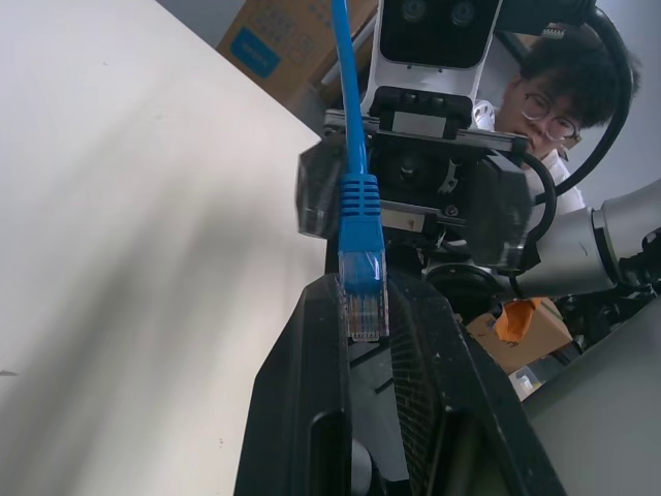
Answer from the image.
1. Report the point-to-point distance between the surface at (184, 383) and the surface at (367, 323). Answer in m.
It comes to 0.169 meters.
2. Which sits closer to the camera, the surface at (520, 78) or the surface at (639, 196), in this frame?
The closer one is the surface at (639, 196).
3. Compare the surface at (460, 31) with the surface at (184, 383): which one is closer to the camera?
The surface at (460, 31) is closer.
4. Please report the distance between the lens and the surface at (138, 147). Answer in m.
Roughly 0.325 meters from the viewpoint.
5. So how far away from us is the surface at (367, 323) in this picture, in m?
0.093 meters from the camera.
6. How much distance separates the camera from the surface at (517, 194), in m?
Its depth is about 0.125 meters.
